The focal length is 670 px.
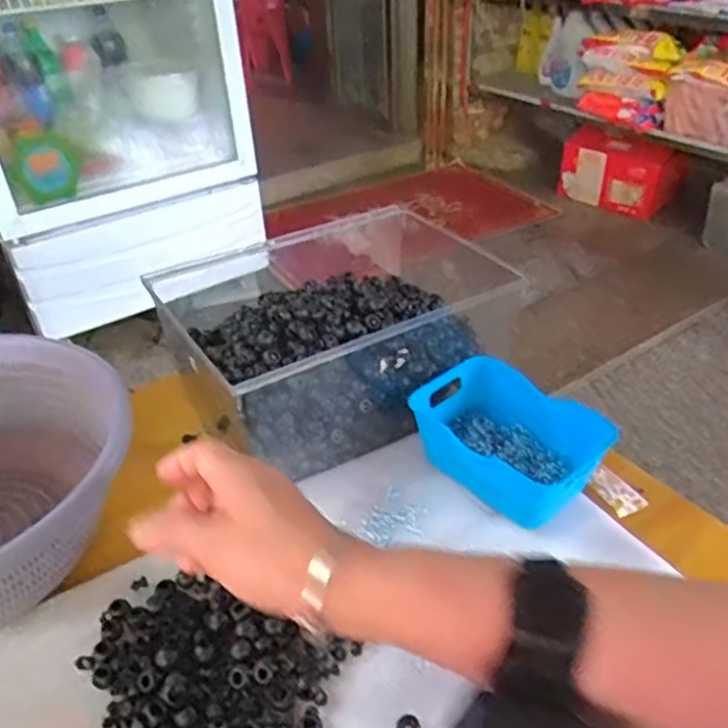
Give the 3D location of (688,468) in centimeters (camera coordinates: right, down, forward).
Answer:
(62.6, 20.2, 130.2)

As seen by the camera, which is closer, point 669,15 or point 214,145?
point 214,145

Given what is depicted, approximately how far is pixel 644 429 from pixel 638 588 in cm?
118.0

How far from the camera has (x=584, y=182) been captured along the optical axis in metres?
2.388

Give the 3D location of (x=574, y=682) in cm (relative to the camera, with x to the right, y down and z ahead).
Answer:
(9.3, 14.0, 29.7)

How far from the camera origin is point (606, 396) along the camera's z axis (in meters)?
1.496

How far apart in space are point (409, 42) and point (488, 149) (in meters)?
0.525

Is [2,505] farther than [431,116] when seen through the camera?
No

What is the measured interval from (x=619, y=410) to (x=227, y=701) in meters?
1.202

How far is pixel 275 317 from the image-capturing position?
601mm

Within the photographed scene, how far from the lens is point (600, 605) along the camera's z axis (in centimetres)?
30.2

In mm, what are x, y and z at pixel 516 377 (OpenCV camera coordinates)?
(136, 12, 602)

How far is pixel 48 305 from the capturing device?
148.5cm

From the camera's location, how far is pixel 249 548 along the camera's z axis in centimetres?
31.7

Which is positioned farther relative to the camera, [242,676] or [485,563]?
[242,676]

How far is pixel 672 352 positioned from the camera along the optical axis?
5.273 ft

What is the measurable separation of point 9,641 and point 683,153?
2.165 m

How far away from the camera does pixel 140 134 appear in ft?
5.300

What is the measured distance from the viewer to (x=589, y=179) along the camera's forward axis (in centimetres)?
236.8

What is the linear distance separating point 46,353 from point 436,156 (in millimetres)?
2473

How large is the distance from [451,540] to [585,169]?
210.9cm

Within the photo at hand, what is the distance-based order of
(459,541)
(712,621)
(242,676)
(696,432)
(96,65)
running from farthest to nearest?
(96,65) > (696,432) > (459,541) > (242,676) > (712,621)

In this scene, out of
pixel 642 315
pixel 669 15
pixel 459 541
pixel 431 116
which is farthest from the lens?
pixel 431 116
